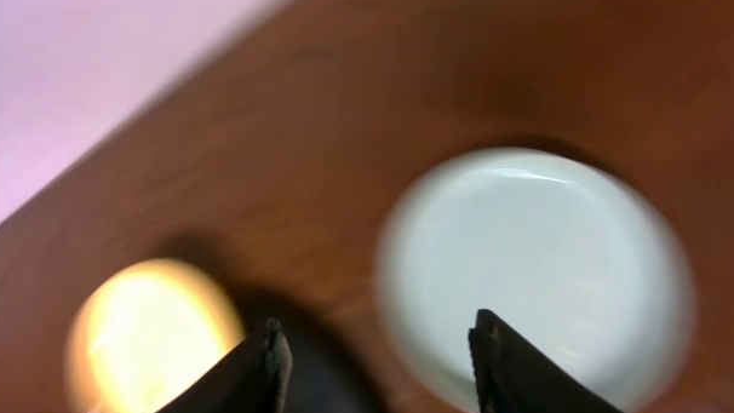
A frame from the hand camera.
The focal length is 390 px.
Please estimate how far the surface at (674, 128) lies from the pale mint plate at (535, 276).
[A] 14.2 cm
[B] 30.3 cm
A
Find the distance between the pale mint plate at (535, 276) and the camera.
[A] 13.3 cm
[B] 29.0 cm
B
how far is it the surface at (321, 394) to the surface at (90, 231)
[A] 17.6 cm
[B] 25.7 cm
[C] 12.1 cm
[D] 37.4 cm
D
What's the camera's distance to the surface at (90, 231)?
[A] 49.8 cm
[B] 23.6 cm
A
What's the distance from my viewpoint to the surface at (177, 124)?
[A] 21.2 cm
[B] 14.2 cm
[C] 31.5 cm
[D] 47.0 cm
D
Which sits in front relative to the camera, the surface at (321, 394) or the surface at (643, 227)?
[A] the surface at (321, 394)
[B] the surface at (643, 227)
B
Distance, the surface at (177, 124) to the surface at (643, 227)?
[A] 47.9 cm
[B] 99.1 cm
A
